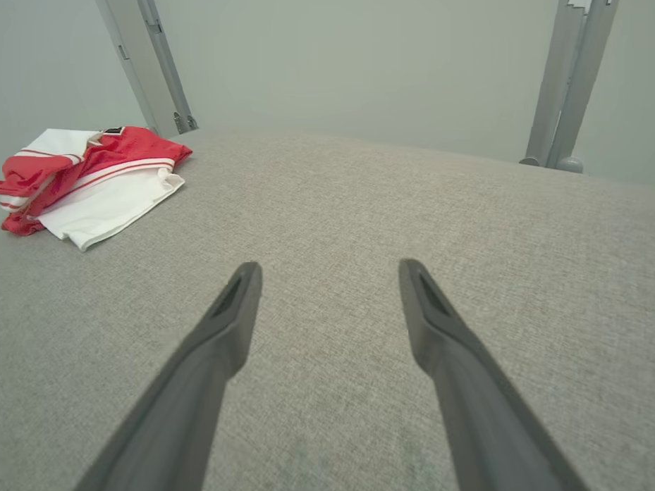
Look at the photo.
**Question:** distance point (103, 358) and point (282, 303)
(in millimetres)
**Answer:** In the real scene, point (103, 358) and point (282, 303) are separated by 117 mm, point to point.

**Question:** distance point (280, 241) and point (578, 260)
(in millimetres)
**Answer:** In the real scene, point (280, 241) and point (578, 260) are separated by 201 mm, point to point.

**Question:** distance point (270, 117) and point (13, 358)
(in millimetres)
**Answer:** In the real scene, point (270, 117) and point (13, 358) are separated by 795 mm, point to point.

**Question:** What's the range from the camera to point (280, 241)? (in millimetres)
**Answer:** The scene depth at point (280, 241) is 270 mm.

